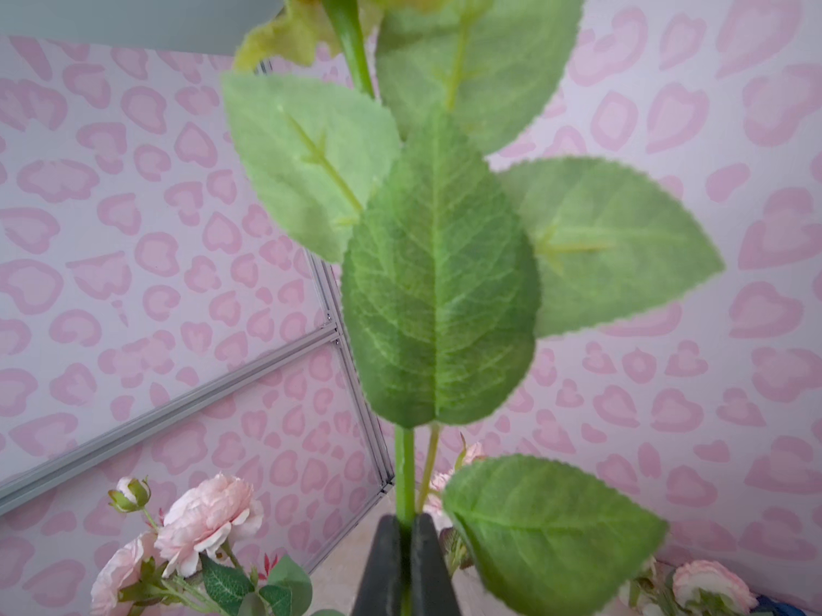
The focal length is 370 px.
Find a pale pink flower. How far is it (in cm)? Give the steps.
Position in the image: (215, 515)
Opposite edges: (183, 494), (218, 548)
Size in pixels = sqrt((218 - 183)**2 + (548 - 494)**2) = 64 px
True size ~ 4.8 cm
Distance from the camera = focal length * true size / size in pixels = 370 * 4.8 / 64 = 27.8 cm
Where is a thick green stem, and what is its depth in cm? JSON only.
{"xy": [348, 25], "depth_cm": 7.9}
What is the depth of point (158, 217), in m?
0.629
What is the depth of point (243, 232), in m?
0.733
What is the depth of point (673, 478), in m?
0.521
